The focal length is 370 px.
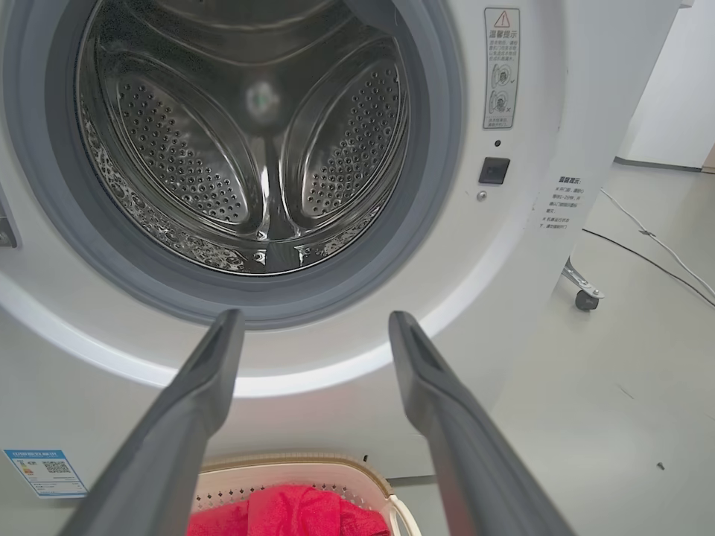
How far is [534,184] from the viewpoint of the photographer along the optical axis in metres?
0.332

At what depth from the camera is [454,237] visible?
1.157ft

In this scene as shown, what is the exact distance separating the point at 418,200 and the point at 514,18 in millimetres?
142

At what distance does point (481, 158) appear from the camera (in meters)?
0.321

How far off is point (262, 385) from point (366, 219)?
0.698 feet

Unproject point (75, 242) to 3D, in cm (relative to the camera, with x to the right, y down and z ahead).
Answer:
(-23.9, -2.2, 28.6)

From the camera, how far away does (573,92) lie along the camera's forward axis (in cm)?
29.3

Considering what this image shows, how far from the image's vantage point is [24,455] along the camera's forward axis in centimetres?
36.2

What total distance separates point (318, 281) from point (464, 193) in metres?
0.158

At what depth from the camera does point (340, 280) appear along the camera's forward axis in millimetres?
368

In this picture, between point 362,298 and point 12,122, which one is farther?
point 362,298

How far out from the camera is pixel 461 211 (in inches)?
13.43

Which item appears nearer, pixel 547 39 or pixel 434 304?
pixel 547 39

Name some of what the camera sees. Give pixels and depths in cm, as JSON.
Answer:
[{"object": "clothes", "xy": [293, 513], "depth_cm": 37.9}]

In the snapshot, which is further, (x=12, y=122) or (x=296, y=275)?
(x=296, y=275)

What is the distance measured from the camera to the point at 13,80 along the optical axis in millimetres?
225

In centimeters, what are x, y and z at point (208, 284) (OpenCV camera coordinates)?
(-15.1, 1.7, 35.8)
